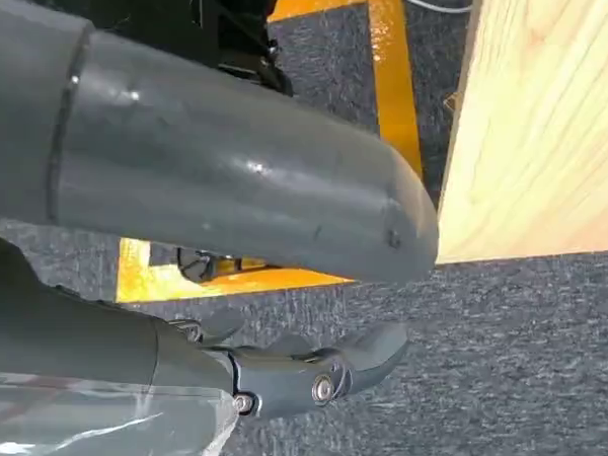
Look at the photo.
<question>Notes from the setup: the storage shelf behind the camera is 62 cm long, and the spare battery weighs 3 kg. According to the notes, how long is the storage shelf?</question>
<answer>The storage shelf is 62 cm long.</answer>
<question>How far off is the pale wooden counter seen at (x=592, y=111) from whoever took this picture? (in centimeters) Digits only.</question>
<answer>27.4</answer>
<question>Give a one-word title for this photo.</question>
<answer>Robotics</answer>
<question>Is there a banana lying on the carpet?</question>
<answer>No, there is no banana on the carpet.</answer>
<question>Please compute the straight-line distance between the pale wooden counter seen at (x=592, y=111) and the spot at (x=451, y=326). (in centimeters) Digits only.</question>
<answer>42.4</answer>
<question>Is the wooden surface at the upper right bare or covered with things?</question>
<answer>The part of the wooden surface in view is bare.</answer>
